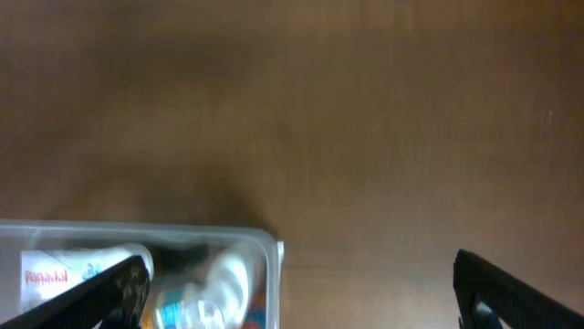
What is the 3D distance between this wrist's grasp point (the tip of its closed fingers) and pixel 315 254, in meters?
0.225

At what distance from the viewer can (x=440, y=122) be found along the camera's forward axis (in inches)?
12.40

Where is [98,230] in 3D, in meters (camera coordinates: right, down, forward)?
(-0.218, 0.077, 0.335)

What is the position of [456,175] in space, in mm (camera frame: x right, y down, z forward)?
(174, 12, 307)

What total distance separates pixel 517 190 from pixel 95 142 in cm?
47.0

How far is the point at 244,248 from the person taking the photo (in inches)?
8.78

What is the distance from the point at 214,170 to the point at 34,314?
272 millimetres

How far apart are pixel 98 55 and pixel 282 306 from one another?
0.369 m

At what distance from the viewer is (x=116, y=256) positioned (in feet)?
0.961

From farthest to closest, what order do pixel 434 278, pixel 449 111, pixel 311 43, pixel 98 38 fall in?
pixel 98 38 > pixel 311 43 > pixel 449 111 > pixel 434 278

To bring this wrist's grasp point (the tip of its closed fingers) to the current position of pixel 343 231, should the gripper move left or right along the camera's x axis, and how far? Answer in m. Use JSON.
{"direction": "right", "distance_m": 0.057}

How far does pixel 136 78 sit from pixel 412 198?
0.346 meters

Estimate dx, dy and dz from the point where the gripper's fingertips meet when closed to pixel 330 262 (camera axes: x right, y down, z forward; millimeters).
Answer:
(43, 68, 212)

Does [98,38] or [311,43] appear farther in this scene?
[98,38]

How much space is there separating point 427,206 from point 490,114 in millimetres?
119

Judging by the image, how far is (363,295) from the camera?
30.0cm

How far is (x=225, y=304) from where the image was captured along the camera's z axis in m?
0.194

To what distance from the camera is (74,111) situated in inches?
14.07

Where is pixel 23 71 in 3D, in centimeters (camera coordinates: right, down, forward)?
(-33.7, -11.6, 37.1)

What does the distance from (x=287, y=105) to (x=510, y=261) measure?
278 millimetres

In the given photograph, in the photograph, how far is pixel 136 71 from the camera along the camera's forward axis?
1.169ft

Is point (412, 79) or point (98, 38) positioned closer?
point (412, 79)

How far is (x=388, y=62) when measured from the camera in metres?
0.329

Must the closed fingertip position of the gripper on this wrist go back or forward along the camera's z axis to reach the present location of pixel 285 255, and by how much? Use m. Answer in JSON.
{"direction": "forward", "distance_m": 0.217}

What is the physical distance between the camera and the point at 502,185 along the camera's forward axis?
301mm

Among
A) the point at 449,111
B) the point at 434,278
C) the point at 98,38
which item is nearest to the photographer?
the point at 434,278

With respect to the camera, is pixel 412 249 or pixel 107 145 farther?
pixel 107 145
